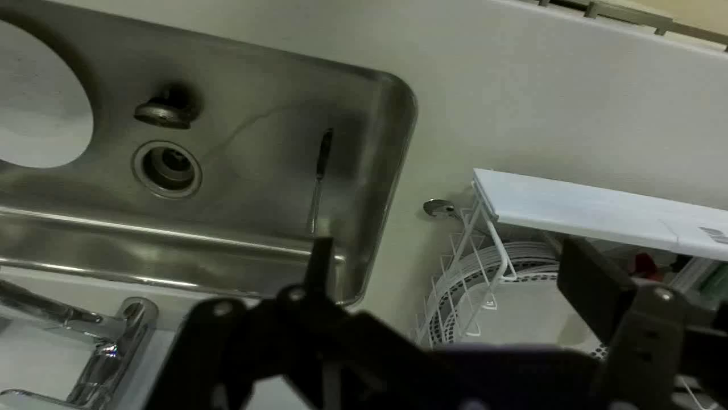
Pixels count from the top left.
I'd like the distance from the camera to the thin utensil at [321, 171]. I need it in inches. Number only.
28.4
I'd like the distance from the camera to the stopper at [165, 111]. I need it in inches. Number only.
24.6
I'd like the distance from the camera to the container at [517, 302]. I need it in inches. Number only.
22.4
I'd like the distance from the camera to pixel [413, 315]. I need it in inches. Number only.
27.9
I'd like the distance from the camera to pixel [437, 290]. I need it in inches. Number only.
24.3
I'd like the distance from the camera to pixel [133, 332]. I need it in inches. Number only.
25.5
